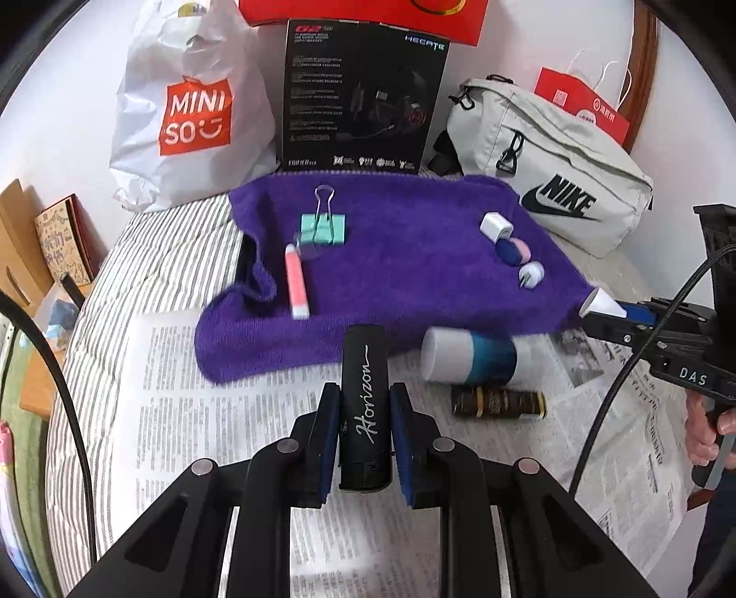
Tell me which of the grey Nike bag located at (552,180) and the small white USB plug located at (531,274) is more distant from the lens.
The grey Nike bag sits farther back.
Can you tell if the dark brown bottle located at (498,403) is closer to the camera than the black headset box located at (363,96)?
yes
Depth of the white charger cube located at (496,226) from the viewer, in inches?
The camera is 11.3 inches from the white charger cube located at (496,226).
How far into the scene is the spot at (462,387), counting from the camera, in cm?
18.0 centimetres from the camera.
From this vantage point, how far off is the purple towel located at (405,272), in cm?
I'd estimate 25.0 centimetres.
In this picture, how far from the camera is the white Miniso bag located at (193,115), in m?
About 0.197 metres from the camera.
